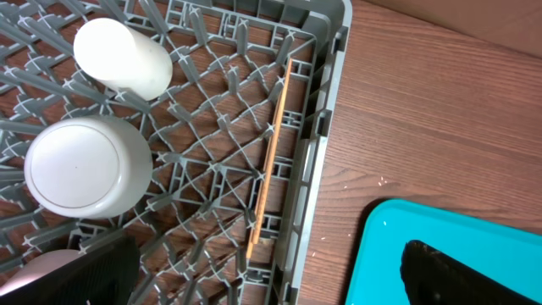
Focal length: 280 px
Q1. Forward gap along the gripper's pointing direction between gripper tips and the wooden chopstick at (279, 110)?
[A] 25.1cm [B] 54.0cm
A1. A

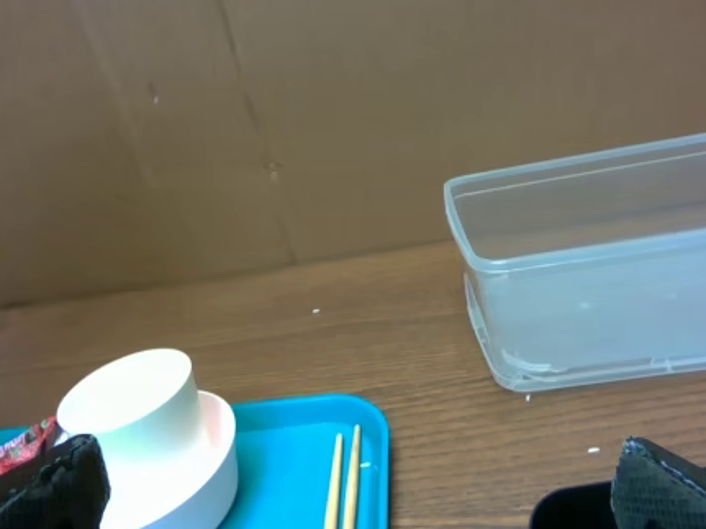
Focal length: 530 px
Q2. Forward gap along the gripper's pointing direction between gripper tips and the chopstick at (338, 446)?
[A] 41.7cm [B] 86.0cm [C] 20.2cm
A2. C

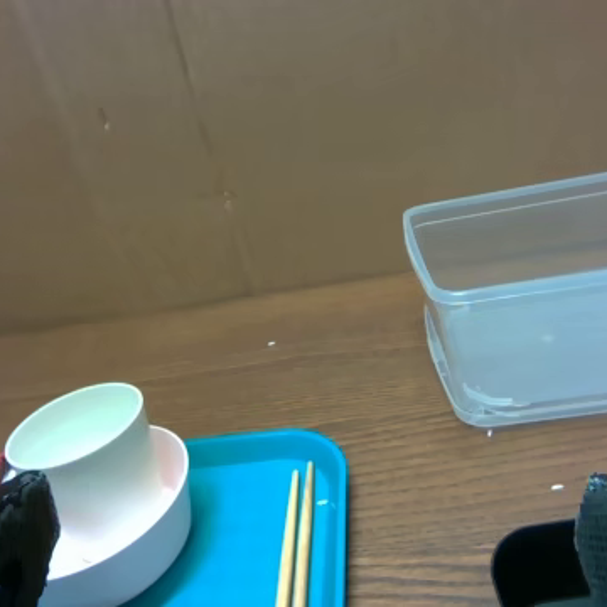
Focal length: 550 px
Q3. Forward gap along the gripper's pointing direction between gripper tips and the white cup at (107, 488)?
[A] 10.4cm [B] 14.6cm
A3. B

